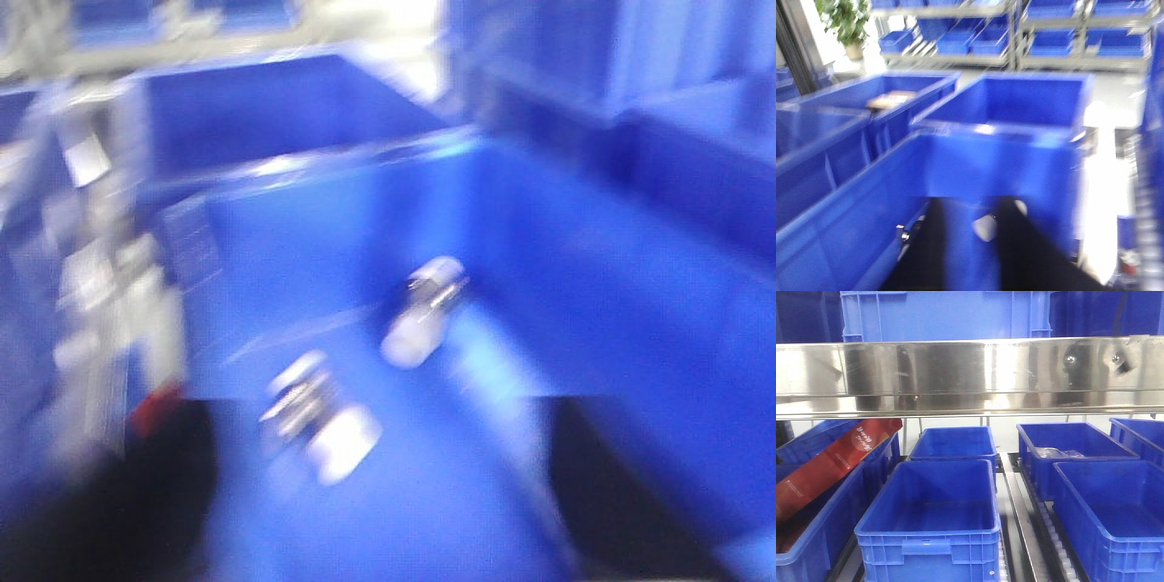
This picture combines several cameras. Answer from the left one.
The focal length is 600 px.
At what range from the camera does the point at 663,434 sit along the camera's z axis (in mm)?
427

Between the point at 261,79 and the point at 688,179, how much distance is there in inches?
24.34

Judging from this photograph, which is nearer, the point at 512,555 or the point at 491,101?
the point at 512,555

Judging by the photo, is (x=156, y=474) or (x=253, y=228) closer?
(x=156, y=474)

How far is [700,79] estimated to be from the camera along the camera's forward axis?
2.089 ft

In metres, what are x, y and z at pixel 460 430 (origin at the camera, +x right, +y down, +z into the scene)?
(0.067, 0.130, 0.473)

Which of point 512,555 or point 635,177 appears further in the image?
point 635,177

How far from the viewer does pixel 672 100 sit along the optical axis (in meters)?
0.611

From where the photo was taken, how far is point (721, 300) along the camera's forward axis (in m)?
0.374

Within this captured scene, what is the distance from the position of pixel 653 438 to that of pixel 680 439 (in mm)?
22

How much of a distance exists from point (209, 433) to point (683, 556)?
0.261 ft

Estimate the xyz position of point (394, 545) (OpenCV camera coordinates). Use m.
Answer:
(0.013, 0.185, 0.397)

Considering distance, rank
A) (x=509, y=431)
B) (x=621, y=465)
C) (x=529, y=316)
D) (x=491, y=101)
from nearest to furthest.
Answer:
(x=621, y=465), (x=509, y=431), (x=529, y=316), (x=491, y=101)

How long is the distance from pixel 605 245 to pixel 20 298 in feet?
1.510

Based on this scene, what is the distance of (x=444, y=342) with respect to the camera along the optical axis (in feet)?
1.823

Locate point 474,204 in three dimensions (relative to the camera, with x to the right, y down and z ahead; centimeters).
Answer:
(9.9, -6.2, 60.2)

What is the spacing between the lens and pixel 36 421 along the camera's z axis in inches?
19.57

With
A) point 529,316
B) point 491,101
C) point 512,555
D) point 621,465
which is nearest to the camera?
point 621,465

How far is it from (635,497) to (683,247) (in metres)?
0.346

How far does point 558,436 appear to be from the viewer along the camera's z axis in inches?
4.41

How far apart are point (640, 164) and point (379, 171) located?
266 millimetres

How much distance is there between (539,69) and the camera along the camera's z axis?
70.5 centimetres

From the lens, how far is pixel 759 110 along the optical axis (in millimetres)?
666
